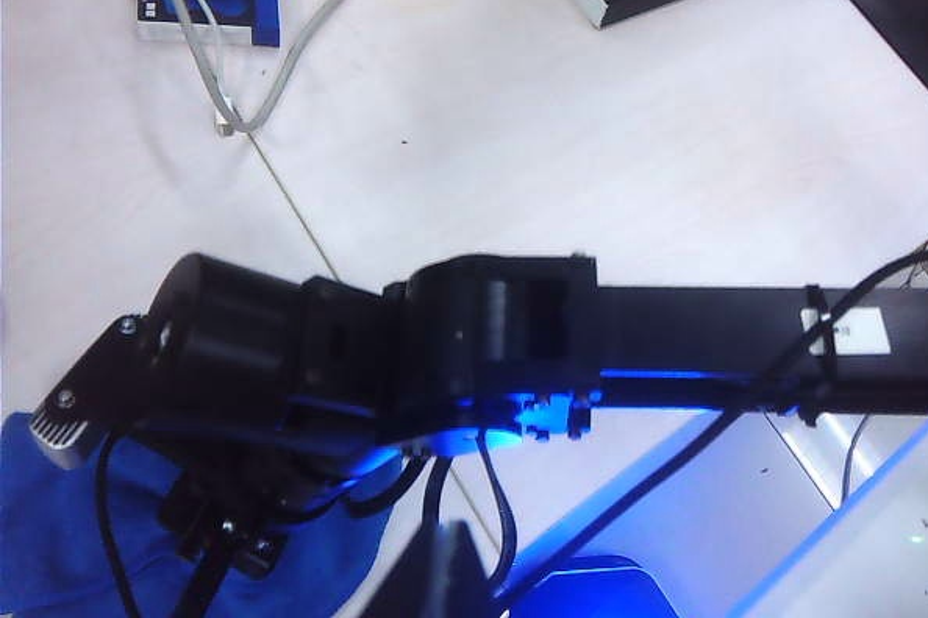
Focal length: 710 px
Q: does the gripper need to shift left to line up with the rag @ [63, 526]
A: Yep.
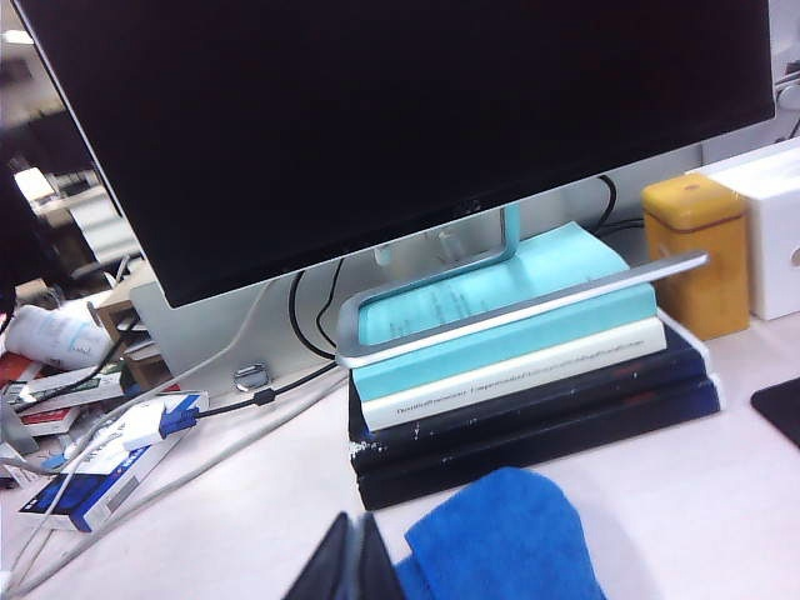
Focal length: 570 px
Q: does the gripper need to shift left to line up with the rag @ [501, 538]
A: Nope.
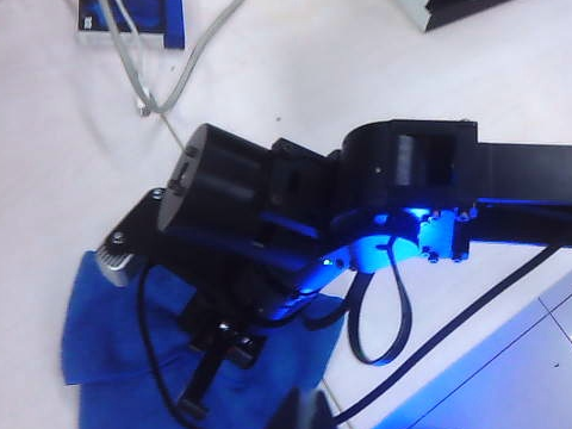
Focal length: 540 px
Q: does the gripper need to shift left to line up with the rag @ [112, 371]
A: Yep.
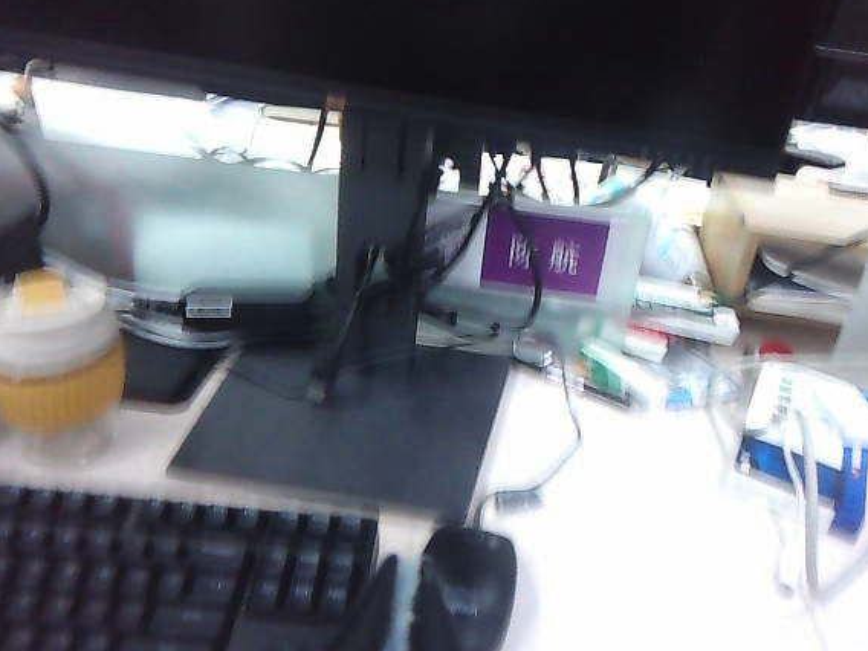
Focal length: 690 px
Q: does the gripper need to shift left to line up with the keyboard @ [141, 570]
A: Yep.
